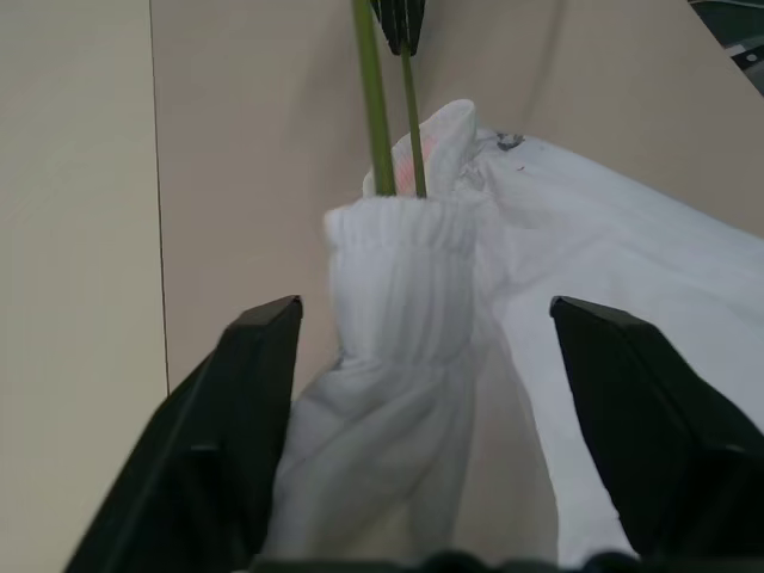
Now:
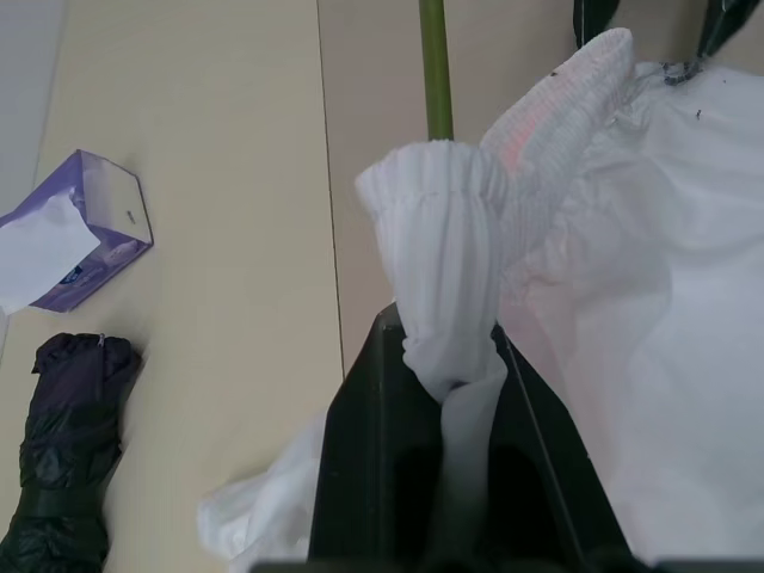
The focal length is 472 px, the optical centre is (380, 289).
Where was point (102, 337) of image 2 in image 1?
out of view
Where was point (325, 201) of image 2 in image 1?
[147, 284]
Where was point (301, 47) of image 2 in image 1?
[125, 115]
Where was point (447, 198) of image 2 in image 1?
moved
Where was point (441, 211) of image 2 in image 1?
moved
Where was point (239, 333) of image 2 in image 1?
[42, 443]
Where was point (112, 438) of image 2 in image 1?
out of view
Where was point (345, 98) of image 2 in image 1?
[171, 172]
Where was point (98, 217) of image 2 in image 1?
out of view
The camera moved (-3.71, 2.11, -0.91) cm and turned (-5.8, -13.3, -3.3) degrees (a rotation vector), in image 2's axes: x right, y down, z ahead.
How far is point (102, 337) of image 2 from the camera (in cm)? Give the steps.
Match in image 1: out of view, so can't triangulate
Depth by eye ~ 34.8 cm
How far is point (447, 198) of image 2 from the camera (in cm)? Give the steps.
Match in image 1: it moved, so can't triangulate
Depth by eye ~ 6.2 cm
